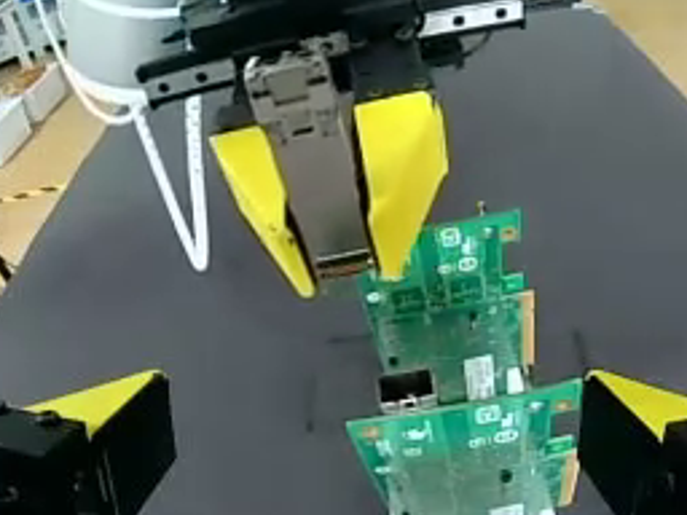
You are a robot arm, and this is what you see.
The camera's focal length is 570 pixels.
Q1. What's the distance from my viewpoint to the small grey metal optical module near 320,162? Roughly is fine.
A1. 10 centimeters

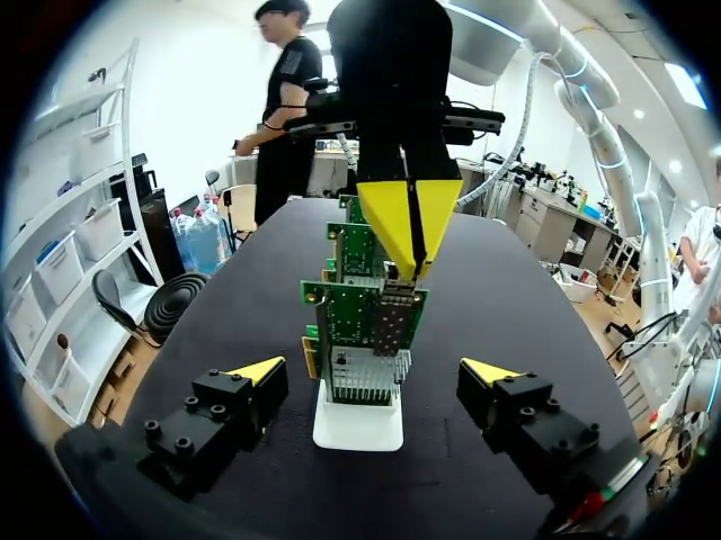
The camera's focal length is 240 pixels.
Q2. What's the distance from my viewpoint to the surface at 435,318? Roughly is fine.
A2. 31 centimeters

